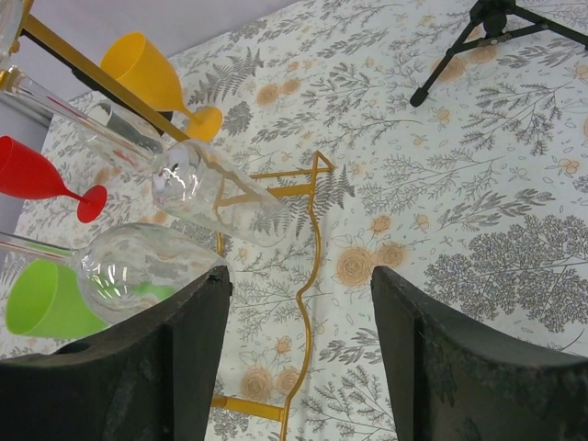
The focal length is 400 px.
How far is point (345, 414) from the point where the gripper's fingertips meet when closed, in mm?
293

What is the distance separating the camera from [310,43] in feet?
1.99

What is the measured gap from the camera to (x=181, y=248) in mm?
260

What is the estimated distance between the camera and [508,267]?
363mm

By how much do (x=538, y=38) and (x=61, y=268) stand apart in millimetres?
574

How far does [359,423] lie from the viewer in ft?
1.23

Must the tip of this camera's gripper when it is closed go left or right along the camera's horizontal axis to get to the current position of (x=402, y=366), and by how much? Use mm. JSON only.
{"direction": "right", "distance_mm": 26}

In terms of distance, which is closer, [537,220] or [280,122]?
[537,220]

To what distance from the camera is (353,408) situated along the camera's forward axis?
382mm

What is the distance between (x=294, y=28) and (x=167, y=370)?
652 mm

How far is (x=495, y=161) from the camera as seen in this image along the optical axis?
0.41 meters

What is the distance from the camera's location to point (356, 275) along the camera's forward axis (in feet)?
1.42

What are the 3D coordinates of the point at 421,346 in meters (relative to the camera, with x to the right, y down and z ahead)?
(0.028, 0.028, 0.088)

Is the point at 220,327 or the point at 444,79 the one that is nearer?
the point at 220,327

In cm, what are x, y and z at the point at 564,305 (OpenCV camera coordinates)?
(23.2, 7.3, 33.1)

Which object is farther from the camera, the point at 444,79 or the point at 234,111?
the point at 234,111

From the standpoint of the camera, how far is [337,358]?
408 millimetres

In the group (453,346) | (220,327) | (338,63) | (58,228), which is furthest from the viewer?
(58,228)

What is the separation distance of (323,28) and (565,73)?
34.0 centimetres

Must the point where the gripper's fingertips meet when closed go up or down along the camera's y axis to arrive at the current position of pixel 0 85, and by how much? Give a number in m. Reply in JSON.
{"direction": "up", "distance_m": 0.084}

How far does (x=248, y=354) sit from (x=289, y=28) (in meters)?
0.50

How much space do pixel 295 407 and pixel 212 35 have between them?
649mm

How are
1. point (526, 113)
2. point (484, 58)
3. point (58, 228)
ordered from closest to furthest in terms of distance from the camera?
point (526, 113), point (484, 58), point (58, 228)

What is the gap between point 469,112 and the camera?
1.442 ft

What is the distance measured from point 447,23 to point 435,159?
7.71 inches

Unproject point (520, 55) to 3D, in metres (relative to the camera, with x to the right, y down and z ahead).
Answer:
(0.253, -0.184, 0.435)

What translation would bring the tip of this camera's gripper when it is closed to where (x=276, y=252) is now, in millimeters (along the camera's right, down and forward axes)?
(-24, 19, 345)
